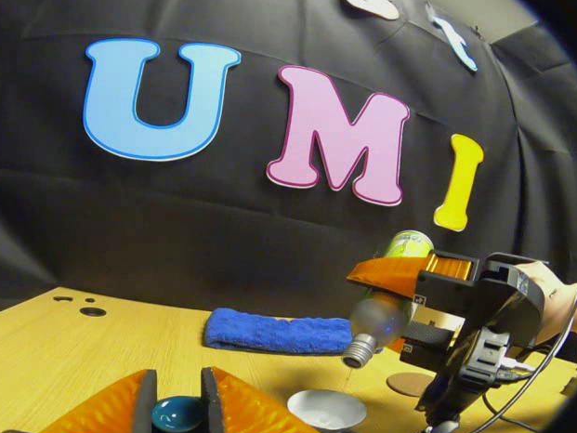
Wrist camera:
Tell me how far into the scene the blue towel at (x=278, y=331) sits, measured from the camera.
Roughly 52.3 centimeters
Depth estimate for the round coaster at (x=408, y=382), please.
Roughly 37.3 centimeters
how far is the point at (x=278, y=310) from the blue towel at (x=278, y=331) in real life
Roughly 15.2 centimeters
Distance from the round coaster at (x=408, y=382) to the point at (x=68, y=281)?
Roughly 72.6 centimeters
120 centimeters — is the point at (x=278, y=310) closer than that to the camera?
Yes
